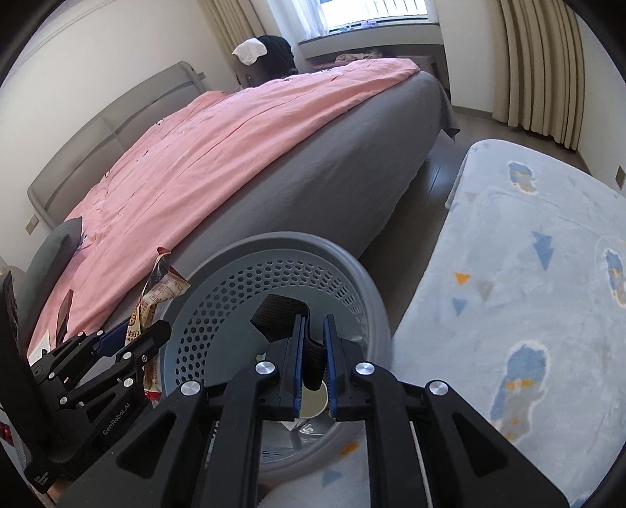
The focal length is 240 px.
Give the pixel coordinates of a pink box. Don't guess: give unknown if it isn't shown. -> unknown
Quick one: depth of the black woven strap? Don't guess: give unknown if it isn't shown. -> 13.2 cm or so.
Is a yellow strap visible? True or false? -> False.
